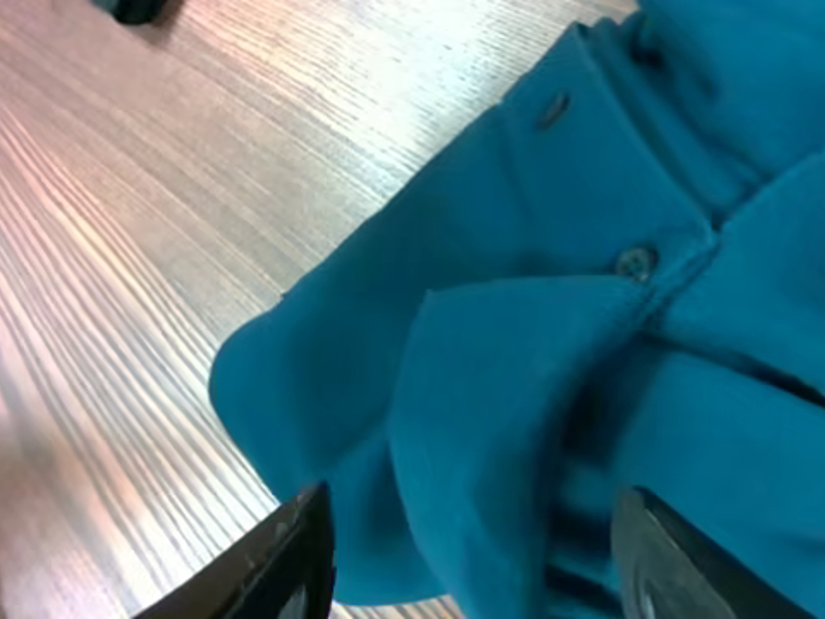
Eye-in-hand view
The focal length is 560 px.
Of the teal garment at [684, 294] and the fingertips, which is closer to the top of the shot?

The teal garment at [684, 294].

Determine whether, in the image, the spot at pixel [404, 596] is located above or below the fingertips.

Below.

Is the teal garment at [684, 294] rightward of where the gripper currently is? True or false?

True.

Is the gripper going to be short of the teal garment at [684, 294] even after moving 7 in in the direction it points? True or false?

False.

